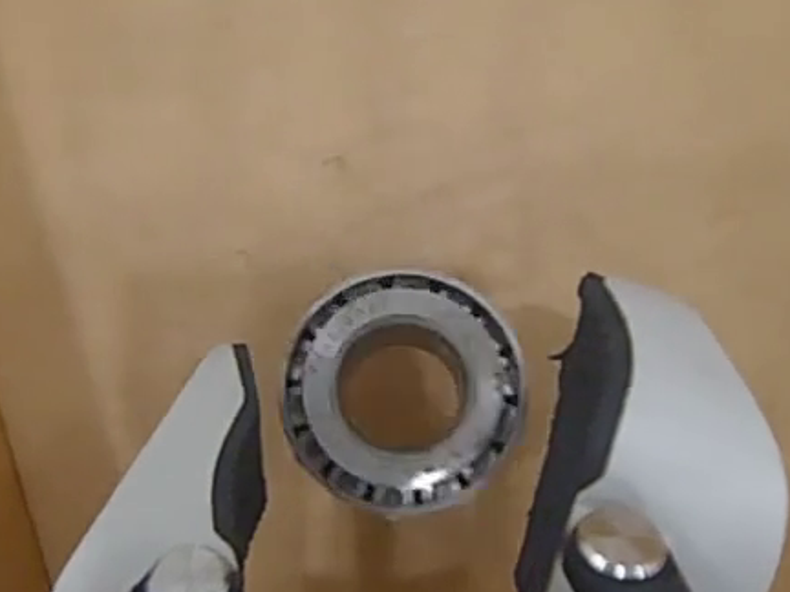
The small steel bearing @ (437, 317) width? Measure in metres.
0.036 metres
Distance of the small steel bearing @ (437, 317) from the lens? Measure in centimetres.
13.3 centimetres
